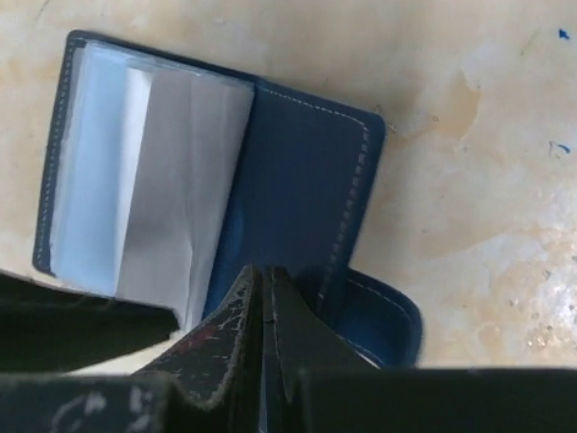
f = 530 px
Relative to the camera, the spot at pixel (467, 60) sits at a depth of 168 millimetres.
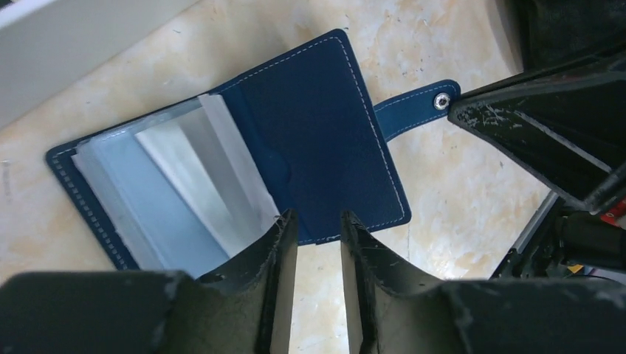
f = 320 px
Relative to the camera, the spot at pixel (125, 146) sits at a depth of 141 millimetres.
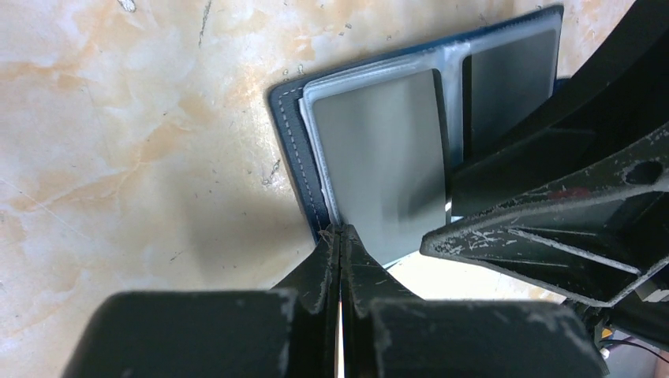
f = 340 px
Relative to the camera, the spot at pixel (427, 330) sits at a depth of 31 millimetres.
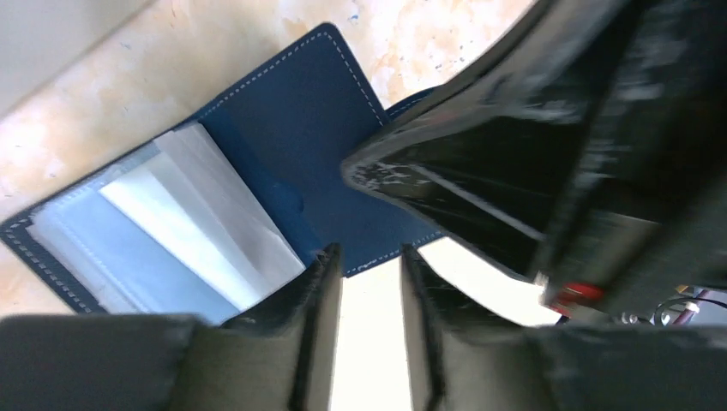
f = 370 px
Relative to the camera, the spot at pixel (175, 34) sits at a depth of 161 millimetres.
